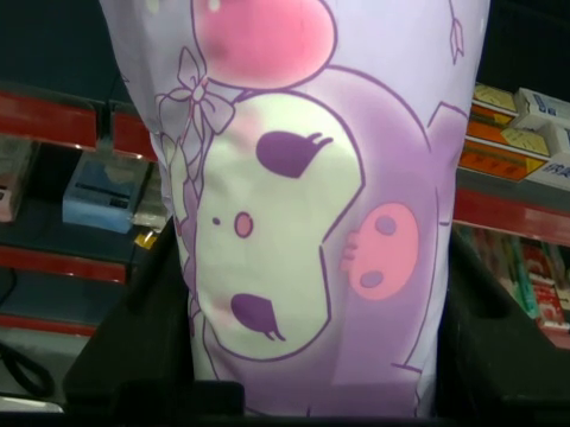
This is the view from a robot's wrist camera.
How far is the surface at <499, 57> from me, looking through this camera?
1: 54.2 cm
2: 159.2 cm
3: 92.9 cm
1
Say the depth of the surface at <58, 158>.
1: 50.5 cm
2: 35.2 cm
3: 104.0 cm
4: 72.5 cm
4
camera to the surface at <507, 279> distance pls
1: 153.4 cm
2: 86.5 cm
2
What's the camera's distance to the surface at <99, 132>?
1: 69.8 cm
2: 16.4 cm
3: 33.8 cm
3
What's the depth to the surface at <67, 312>?
1: 48.9 cm
2: 98.4 cm
2
How much distance separates the camera from the surface at <561, 147>?
1: 59.6 cm
2: 38.2 cm
2
What distance is the surface at <542, 50> from the camera at?
1: 57.3 cm
2: 176.8 cm
3: 310.7 cm
4: 100.6 cm
1
